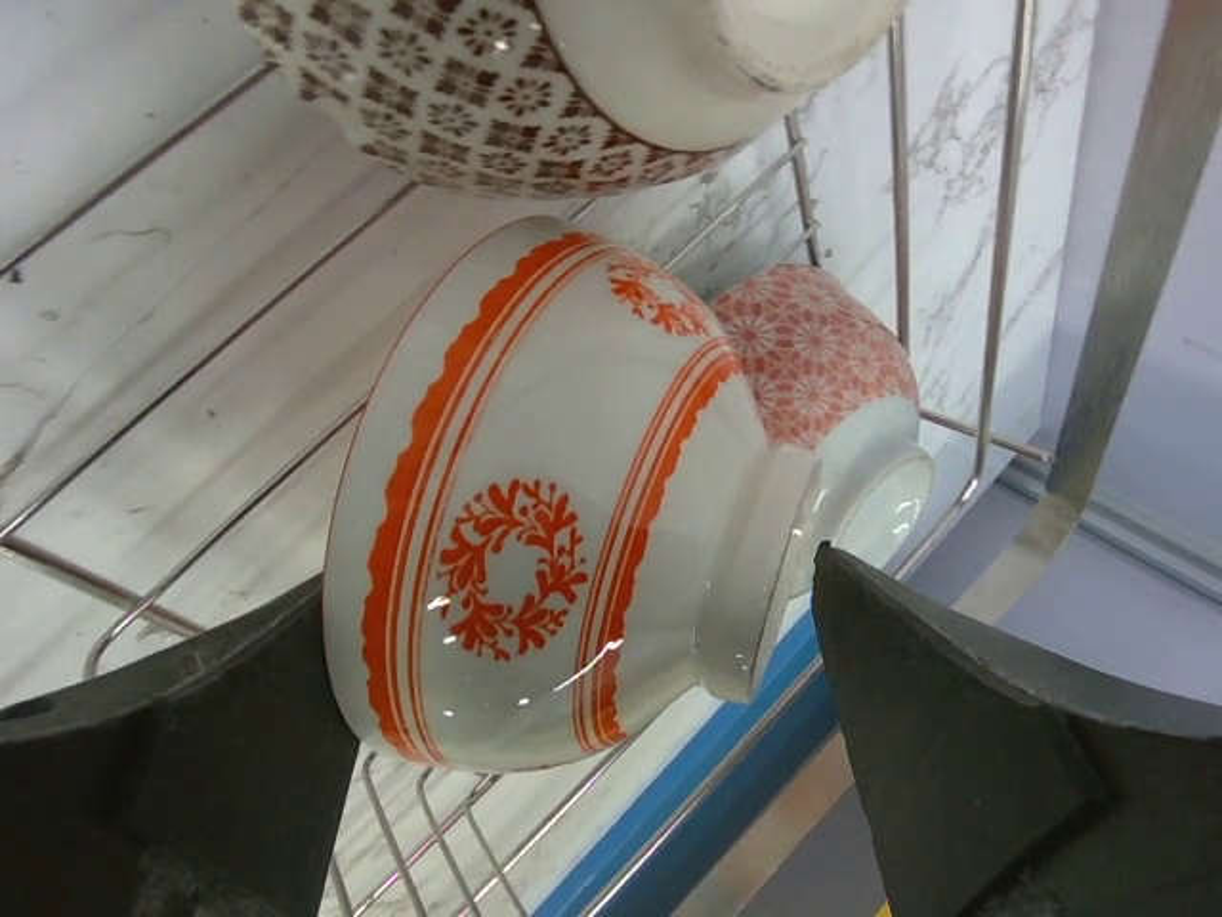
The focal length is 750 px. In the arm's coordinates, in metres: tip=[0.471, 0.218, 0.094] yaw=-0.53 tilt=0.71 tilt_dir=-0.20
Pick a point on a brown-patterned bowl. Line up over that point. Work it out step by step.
Brown-patterned bowl: at (571, 77)
Where the gripper would land: (411, 399)
Offset right in the image ≈ -0.002 m
Offset up in the image ≈ 0.088 m
Image right, in the arm's axes = (cos(yaw), sin(yaw)) = (cos(-0.53), sin(-0.53)) = (0.863, -0.506)
Image up, in the arm's axes = (-sin(yaw), cos(yaw)) = (0.506, 0.863)
Move = offset right × image right + offset up × image up = -0.002 × (0.863, -0.506) + 0.088 × (0.506, 0.863) = (0.043, 0.077) m
Target = tip + move = (0.471, 0.218) + (0.043, 0.077) = (0.514, 0.295) m
Distance to move = √(0.043² + 0.077²) = 0.088 m
Lined up before the move (within 0.02 m)? 0.088 ≥ 0.02, so no
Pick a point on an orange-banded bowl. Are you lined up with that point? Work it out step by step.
Orange-banded bowl: at (554, 554)
Where the gripper would land: (411, 399)
Offset right in the image ≈ -0.024 m, after correcting for the viewing angle (in raw pixels, the point is right of the landing spot)
Offset up in the image ≈ 0.036 m, after correcting for the viewing angle (in raw pixels, the point is below the landing spot)
Image right, in the arm's axes = (cos(yaw), sin(yaw)) = (cos(-0.53), sin(-0.53)) = (0.863, -0.506)
Image up, in the arm's axes = (-sin(yaw), cos(yaw)) = (0.506, 0.863)
Move = offset right × image right + offset up × image up = -0.024 × (0.863, -0.506) + 0.036 × (0.506, 0.863) = (-0.002, 0.043) m
Target = tip + move = (0.471, 0.218) + (-0.002, 0.043) = (0.469, 0.261) m
Distance to move = √((-0.002)² + 0.043²) = 0.043 m
Lined up (within 0.02 m)? 0.043 ≥ 0.02, so no
